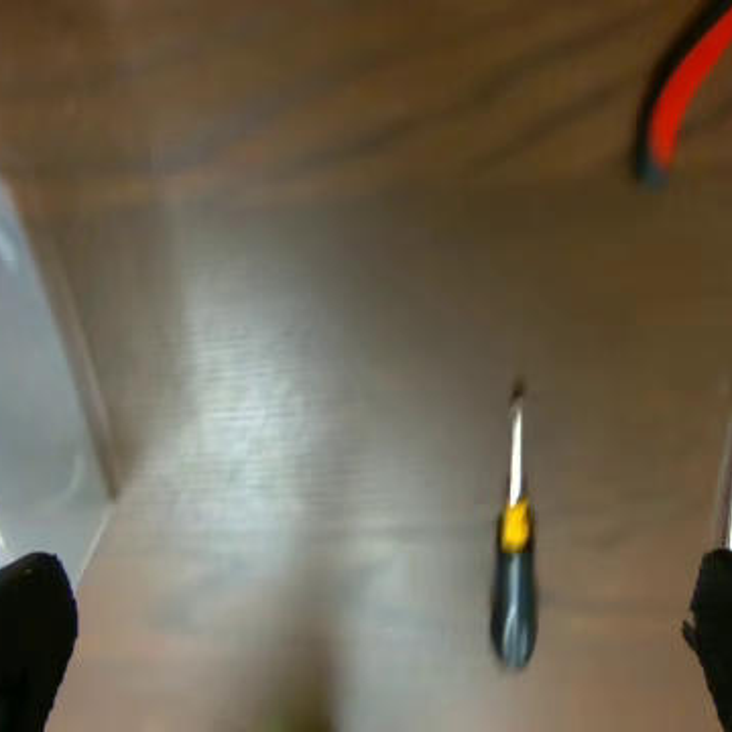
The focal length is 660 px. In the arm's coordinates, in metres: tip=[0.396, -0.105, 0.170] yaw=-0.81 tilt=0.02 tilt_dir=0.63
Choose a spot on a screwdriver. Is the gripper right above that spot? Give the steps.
Screwdriver: pixel (513, 613)
Spot straight below the gripper: (371, 269)
Gap right in the image ~ 0.068 m
Gap up in the image ~ -0.165 m
Image right, in the arm's axes = (cos(yaw), sin(yaw)) = (cos(-0.81), sin(-0.81)) = (0.689, -0.724)
Image up, in the arm's axes = (-sin(yaw), cos(yaw)) = (0.724, 0.689)
Move = gap right * image right + gap up * image up = 0.068 * (0.689, -0.724) + (-0.165) * (0.724, 0.689) = (-0.073, -0.163) m
New position = tip + move = (0.396, -0.105) + (-0.073, -0.163) = (0.323, -0.268) m
Distance to move = sqrt((-0.073)**2 + (-0.163)**2) = 0.179 m
Lined up (within 0.02 m)? 0.179 >= 0.02, so no
